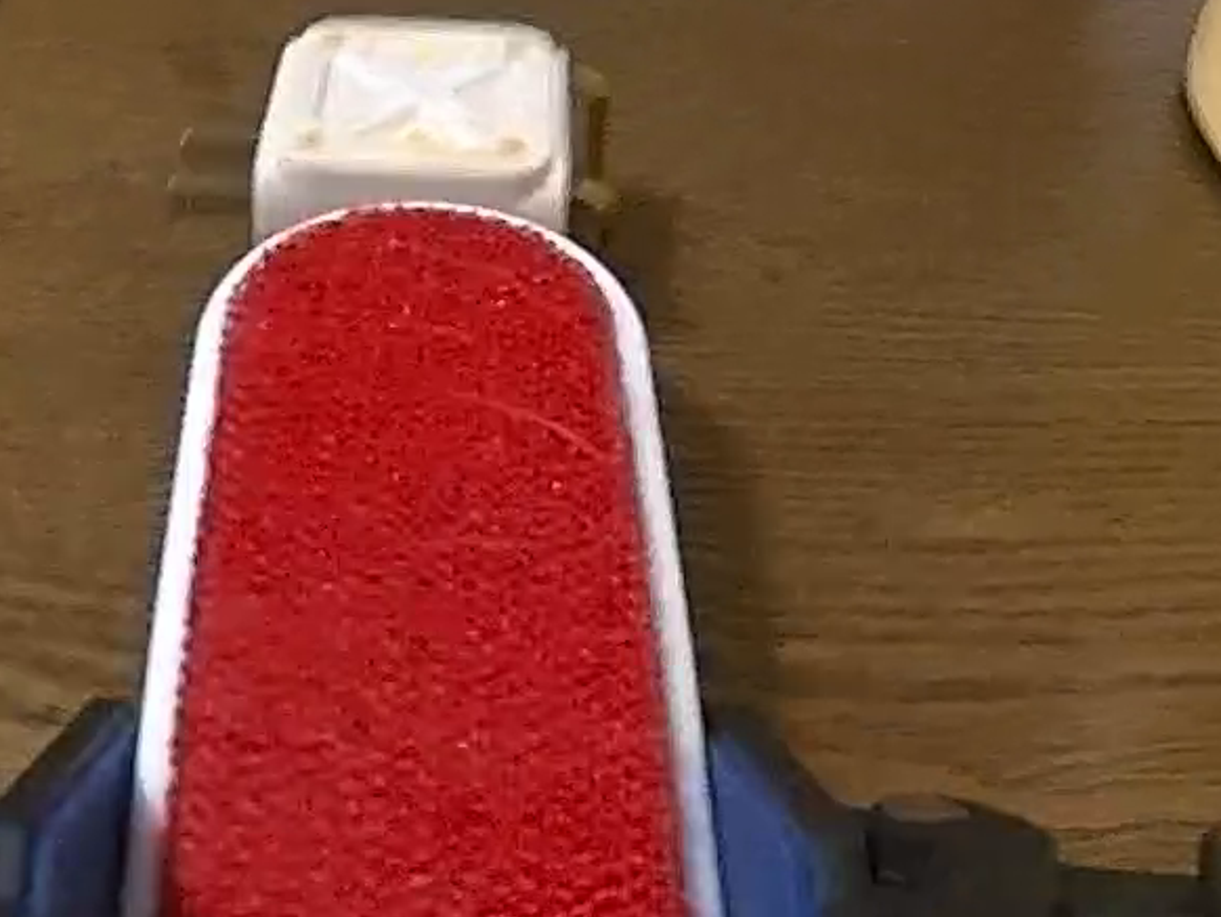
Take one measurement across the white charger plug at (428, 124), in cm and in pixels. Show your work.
Physical size ≈ 4.6 cm
Edges: (259, 128), (584, 122)
Size in pixels = √((584 - 259)² + (128 - 122)²) = 325 px
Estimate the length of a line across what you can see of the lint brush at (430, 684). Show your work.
Physical size ≈ 4.8 cm
Edges: (141, 689), (697, 681)
Size in pixels = √((697 - 141)² + (689 - 681)²) = 556 px
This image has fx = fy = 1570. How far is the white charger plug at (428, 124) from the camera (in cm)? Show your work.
Depth = focal length × physical size / size in pixels = 1570 × 4.6 / 325 = 22.2 cm
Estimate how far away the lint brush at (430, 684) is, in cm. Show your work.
Depth = focal length × physical size / size in pixels = 1570 × 4.8 / 556 = 13.6 cm
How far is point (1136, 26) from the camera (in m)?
0.318
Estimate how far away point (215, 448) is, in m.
0.154
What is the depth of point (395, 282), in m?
0.173
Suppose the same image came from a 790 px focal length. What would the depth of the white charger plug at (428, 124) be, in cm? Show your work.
Depth = focal length × physical size / size in pixels = 790 × 4.6 / 325 = 11.2 cm
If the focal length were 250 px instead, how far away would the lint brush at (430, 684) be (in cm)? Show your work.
Depth = focal length × physical size / size in pixels = 250 × 4.8 / 556 = 2.2 cm
